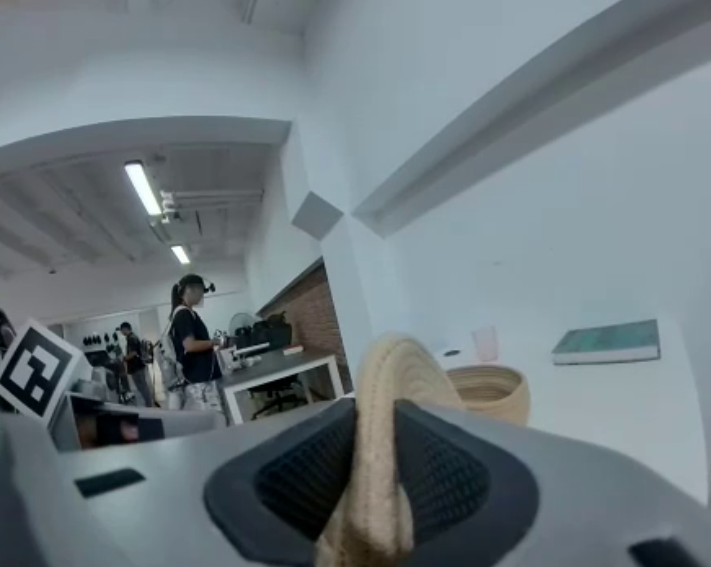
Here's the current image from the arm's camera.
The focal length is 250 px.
Q1. Need depth of the surface at (418, 204) from the camera.
Options: 211 cm | 99 cm | 447 cm | 47 cm
A1. 99 cm

Q2. The surface at (180, 106) and the lid near (382, 505): which of them is farther from the lens?
Options: the lid near (382, 505) | the surface at (180, 106)
A2. the surface at (180, 106)

Q3. What's the distance from my viewpoint to the surface at (302, 240)?
Options: 724 cm | 385 cm | 1364 cm | 204 cm
A3. 204 cm

